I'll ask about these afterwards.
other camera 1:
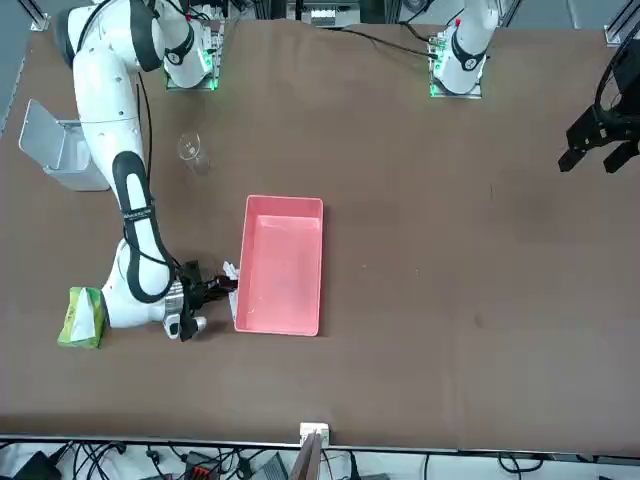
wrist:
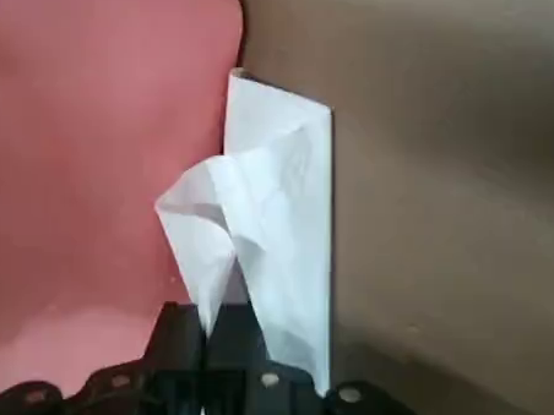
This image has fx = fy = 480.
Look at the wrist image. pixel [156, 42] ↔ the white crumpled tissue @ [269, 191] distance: 57 mm.
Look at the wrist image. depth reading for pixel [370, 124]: 125 mm.
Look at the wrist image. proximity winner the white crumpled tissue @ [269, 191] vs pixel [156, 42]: Pixel [156, 42].
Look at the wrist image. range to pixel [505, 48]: 99 mm.
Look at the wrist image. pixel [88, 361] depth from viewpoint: 164 mm.
